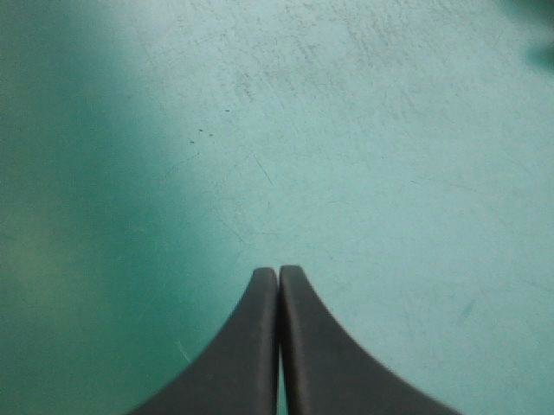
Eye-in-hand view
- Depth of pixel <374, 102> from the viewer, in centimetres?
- The camera sees pixel <374, 102> at a depth of 36.9 centimetres.
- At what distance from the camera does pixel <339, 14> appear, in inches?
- Seen from the camera, pixel <339, 14> lies at a depth of 16.7 inches.
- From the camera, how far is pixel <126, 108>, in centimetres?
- The camera is separated from pixel <126, 108> by 37.6 centimetres.
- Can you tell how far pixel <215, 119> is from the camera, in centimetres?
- Measured from the camera, pixel <215, 119> is 36.7 centimetres away.
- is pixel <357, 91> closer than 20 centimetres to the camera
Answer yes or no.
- no
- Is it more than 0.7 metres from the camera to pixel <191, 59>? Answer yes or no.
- no
